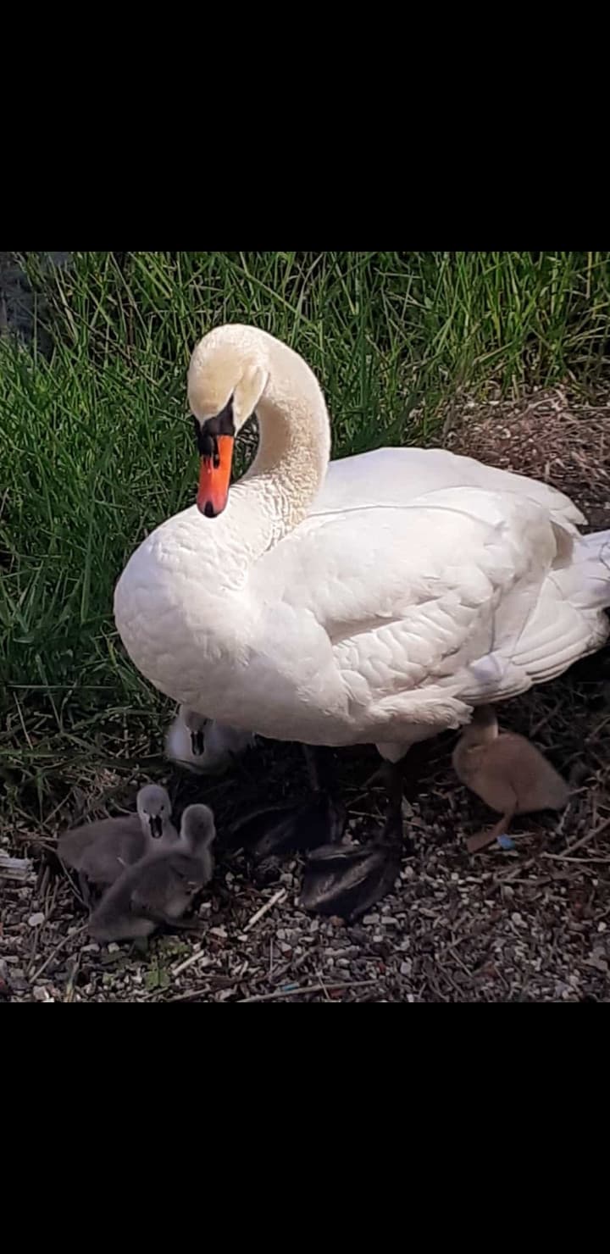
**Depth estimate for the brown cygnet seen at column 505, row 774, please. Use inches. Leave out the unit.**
103.5

